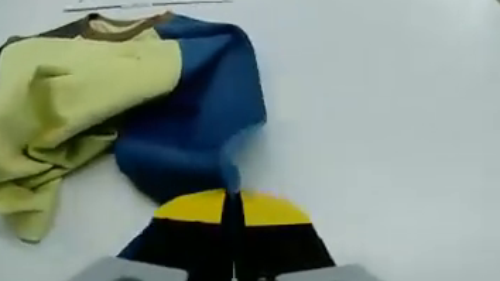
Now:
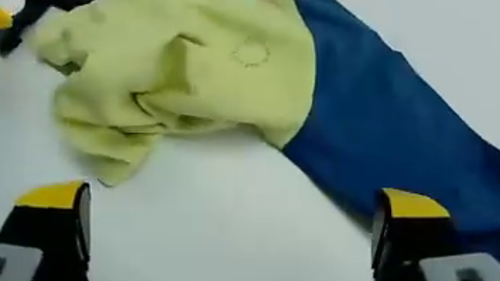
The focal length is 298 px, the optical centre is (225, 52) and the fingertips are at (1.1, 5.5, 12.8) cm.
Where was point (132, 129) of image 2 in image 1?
[34, 181]
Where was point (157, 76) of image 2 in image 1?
[39, 123]
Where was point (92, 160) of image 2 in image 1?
[10, 222]
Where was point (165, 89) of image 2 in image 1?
[50, 133]
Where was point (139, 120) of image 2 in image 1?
[34, 168]
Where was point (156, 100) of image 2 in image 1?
[45, 146]
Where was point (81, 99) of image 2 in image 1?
out of view
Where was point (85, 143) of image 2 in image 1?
out of view
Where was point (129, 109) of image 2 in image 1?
[22, 159]
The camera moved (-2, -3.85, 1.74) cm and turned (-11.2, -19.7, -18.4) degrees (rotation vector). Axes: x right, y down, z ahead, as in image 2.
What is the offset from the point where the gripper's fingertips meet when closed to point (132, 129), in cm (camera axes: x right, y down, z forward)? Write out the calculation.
Same point in image 1: (34, 181)
Lens distortion: too large to triangulate
Depth ≈ 20.2 cm
Right of the camera ≈ -6.7 cm
Down from the camera ≈ 5.6 cm
Offset = (right, down, depth) − fingertips = (-6.7, 5.6, 20.2) − (1.1, 5.5, 12.8) = (-7.8, 0.1, 7.4) cm
If I closed now, would that point be between the fingertips? no
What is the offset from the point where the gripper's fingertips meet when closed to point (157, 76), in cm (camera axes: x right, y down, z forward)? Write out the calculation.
Same point in image 1: (39, 123)
Lens distortion: large, but it has little effect on this depth
Without the rotation = (39, 123) rotated by (11.2, 19.7, 18.4) degrees = (158, 20)
Disparity in y = 20 − 76 = -56 px
Pixels from centre = 20 − 52 = -32 px
Depth = (focal length × move down − pixels from centre × move ahead) / disparity = (298 × (-3.85) − (-32) × 1.74) / (-56) = (-1147.3 − (-55.68)) / (-56) = -1091.62 / (-56) = 19.5 cm
Right of the camera ≈ -4.6 cm
Down from the camera ≈ 1.6 cm
Offset = (right, down, depth) − fingertips = (-4.6, 1.6, 19.5) − (1.1, 5.5, 12.8) = (-5.7, -3.9, 6.7) cm
If I closed now, would that point be between the fingertips? no
